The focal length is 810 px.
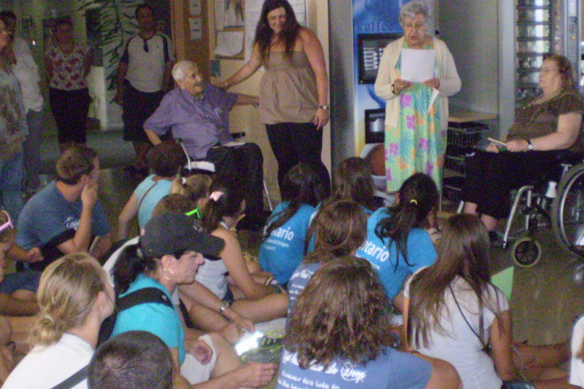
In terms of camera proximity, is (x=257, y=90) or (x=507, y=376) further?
(x=257, y=90)

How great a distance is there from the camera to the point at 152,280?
2518mm

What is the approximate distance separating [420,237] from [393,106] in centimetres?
231

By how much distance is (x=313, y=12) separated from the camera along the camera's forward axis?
6201mm

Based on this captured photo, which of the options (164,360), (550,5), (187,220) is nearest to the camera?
(164,360)

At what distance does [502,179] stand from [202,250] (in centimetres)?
287

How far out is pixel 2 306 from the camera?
3405mm

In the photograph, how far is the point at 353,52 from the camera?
19.7 ft

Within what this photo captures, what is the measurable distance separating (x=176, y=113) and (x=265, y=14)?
0.95 metres

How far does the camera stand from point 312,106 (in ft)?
19.2

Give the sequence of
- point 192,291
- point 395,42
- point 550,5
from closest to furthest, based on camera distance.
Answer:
point 192,291, point 395,42, point 550,5

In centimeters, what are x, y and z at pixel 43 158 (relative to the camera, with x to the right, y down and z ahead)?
(-302, -44, 993)

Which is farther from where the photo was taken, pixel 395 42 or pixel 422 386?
pixel 395 42

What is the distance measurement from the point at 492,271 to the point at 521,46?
98.9 inches

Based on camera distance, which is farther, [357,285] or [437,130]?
[437,130]

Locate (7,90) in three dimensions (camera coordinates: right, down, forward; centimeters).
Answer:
(-190, -69, 545)

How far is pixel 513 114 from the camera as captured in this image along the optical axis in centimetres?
650

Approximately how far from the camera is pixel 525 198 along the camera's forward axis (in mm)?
5159

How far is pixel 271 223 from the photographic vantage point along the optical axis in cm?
394

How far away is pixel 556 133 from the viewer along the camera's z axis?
16.4 ft

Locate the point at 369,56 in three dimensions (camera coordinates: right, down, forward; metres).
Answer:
(0.58, -1.04, 6.03)

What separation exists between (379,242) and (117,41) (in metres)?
10.7

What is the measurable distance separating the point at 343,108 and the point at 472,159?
4.40 feet
